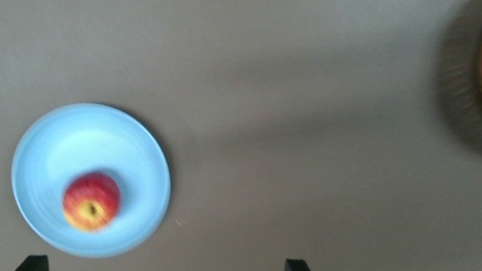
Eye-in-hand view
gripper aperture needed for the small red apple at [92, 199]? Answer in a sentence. The width of the small red apple at [92, 199] is 0.07 metres.
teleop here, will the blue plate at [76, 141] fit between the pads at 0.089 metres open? No
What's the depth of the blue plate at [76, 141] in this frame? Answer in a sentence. The distance from the camera to the blue plate at [76, 141] comes out to 0.52 metres.
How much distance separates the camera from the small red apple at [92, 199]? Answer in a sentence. The small red apple at [92, 199] sits 0.47 metres from the camera.
